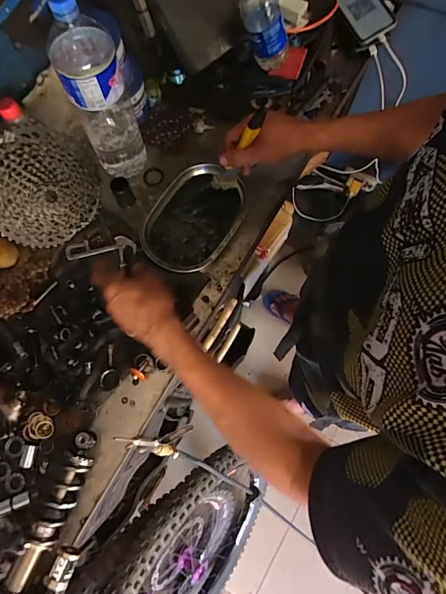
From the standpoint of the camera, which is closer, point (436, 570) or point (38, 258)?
point (436, 570)

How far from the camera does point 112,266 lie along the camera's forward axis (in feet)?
2.173

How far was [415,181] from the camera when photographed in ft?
1.016

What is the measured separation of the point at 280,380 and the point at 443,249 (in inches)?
48.26

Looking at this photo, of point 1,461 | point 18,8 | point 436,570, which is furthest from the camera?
point 1,461

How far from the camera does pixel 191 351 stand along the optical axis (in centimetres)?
42.8

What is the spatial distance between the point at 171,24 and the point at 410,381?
0.709 metres

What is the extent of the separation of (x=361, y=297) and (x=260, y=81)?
18.60 inches

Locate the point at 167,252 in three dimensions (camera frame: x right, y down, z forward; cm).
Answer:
(-9.8, -7.8, 65.8)

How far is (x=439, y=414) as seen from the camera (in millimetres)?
227

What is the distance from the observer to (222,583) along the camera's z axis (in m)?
1.212

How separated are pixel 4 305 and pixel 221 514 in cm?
89.2

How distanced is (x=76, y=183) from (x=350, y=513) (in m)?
0.600

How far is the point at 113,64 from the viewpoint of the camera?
506mm

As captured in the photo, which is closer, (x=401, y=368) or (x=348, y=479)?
(x=401, y=368)

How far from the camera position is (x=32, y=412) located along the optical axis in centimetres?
59.0

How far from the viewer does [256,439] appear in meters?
0.395

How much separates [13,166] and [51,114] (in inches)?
7.14

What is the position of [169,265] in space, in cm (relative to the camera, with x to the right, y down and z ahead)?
(-9.3, -5.5, 64.5)

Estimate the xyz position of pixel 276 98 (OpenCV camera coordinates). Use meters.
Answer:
(0.096, -0.363, 0.688)

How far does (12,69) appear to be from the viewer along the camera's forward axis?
1.813ft

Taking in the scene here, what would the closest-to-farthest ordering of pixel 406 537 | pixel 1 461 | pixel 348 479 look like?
pixel 406 537 < pixel 348 479 < pixel 1 461

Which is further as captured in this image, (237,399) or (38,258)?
(38,258)
